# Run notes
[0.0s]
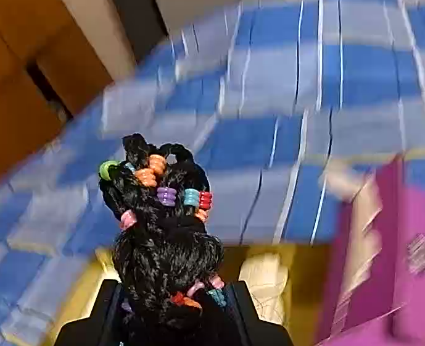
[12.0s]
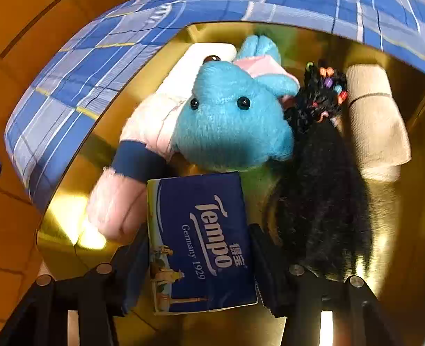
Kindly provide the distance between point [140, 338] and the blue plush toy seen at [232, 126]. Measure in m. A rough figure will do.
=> The distance is about 0.17 m.
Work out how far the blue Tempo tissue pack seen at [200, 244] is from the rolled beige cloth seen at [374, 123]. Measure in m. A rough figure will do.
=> It's about 0.14 m.
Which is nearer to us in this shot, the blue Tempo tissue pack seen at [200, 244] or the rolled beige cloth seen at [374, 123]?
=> It looks like the blue Tempo tissue pack is nearer.
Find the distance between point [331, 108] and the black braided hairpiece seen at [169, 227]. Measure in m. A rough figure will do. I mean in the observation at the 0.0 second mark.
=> roughly 0.44 m
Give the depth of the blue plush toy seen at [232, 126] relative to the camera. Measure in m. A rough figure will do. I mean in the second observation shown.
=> Estimated at 0.12 m.
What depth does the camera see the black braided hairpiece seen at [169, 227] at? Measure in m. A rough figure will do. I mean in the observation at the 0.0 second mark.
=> The camera is 0.13 m from the black braided hairpiece seen at [169, 227].
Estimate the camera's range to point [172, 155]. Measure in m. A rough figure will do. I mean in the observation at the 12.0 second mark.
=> 0.17 m, roughly.
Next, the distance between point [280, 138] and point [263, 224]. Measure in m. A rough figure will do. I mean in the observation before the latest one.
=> Close to 0.15 m.
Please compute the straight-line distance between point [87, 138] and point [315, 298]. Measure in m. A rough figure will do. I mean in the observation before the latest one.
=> Best guess: 0.67 m.
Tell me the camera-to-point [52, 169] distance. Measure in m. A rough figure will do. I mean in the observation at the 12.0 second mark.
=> 0.23 m or so.
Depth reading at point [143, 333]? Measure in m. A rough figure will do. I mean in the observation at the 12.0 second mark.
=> Roughly 0.12 m.
